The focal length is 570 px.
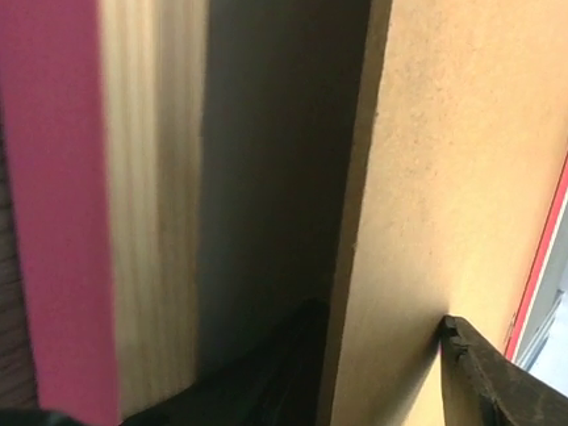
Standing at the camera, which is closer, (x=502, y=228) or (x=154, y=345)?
(x=154, y=345)

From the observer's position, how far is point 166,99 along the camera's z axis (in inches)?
3.15

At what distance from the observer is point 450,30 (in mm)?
98

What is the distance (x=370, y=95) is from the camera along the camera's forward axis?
8.1cm

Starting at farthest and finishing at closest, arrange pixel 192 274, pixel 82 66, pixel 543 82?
1. pixel 543 82
2. pixel 192 274
3. pixel 82 66

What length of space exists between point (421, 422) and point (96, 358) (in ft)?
0.375

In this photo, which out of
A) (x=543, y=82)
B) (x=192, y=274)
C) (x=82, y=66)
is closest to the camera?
(x=82, y=66)

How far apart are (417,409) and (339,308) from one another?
0.266 ft

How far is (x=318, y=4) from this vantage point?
0.106 meters

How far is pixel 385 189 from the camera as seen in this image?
92mm

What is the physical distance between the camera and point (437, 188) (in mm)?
116

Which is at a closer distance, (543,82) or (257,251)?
(257,251)

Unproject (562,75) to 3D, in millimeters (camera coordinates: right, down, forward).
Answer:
(108, -54, 209)

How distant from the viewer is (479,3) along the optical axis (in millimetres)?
106

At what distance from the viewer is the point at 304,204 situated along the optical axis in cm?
12.1

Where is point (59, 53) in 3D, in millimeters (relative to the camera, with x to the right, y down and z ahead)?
(-25, -18, 71)

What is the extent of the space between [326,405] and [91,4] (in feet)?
0.230

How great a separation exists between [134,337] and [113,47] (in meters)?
0.040

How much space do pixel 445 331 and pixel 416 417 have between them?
46 millimetres

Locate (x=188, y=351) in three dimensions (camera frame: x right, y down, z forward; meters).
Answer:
(-0.016, 0.023, 0.099)

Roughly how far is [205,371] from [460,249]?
0.078 metres

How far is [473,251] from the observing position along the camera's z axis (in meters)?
0.163

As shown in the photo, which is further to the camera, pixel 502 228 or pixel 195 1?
pixel 502 228
